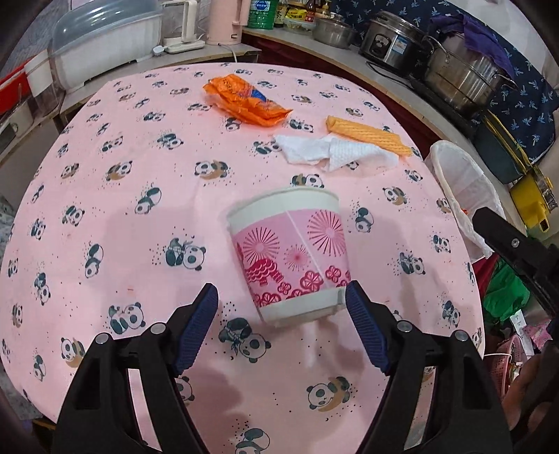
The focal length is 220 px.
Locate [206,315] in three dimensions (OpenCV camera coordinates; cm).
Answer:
(-3.7, 4.4, 9.5)

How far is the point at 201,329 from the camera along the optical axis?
0.283 ft

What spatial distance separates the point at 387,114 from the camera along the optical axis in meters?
0.362

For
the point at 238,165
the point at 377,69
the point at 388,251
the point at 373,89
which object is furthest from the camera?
the point at 377,69

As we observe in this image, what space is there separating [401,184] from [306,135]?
14.6cm

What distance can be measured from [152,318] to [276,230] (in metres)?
0.115

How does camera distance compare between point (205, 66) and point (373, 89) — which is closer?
point (205, 66)

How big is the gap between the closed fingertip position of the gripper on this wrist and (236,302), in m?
0.042

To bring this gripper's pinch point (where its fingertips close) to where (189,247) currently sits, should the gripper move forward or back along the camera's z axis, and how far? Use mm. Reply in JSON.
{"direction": "forward", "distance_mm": 33}

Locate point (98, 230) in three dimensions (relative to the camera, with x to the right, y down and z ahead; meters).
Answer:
(-0.175, 0.004, 0.153)

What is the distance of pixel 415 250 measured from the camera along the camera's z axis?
0.665ft

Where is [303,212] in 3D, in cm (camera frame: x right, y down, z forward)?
(1.6, -1.0, 14.2)

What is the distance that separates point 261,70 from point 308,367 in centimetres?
51.4

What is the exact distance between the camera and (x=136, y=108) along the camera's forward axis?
25.4cm

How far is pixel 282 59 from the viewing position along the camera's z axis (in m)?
0.615

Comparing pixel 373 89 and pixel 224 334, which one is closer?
pixel 224 334

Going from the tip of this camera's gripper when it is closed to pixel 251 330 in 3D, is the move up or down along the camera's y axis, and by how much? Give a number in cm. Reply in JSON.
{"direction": "down", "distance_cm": 3.9}

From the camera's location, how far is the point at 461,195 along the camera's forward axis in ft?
1.296

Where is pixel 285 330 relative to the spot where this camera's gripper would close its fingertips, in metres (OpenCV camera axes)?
(0.004, 0.041, 0.013)

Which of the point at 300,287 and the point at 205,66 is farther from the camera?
the point at 205,66

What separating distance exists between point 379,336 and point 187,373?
0.128m

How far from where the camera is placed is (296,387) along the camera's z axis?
122 millimetres

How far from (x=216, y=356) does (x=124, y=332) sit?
7.5 centimetres

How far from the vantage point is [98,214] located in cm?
16.0

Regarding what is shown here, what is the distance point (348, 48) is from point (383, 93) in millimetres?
521

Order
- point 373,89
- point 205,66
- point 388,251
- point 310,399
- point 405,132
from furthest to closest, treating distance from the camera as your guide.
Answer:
point 373,89
point 205,66
point 405,132
point 388,251
point 310,399

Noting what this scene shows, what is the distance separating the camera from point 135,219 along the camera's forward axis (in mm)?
167
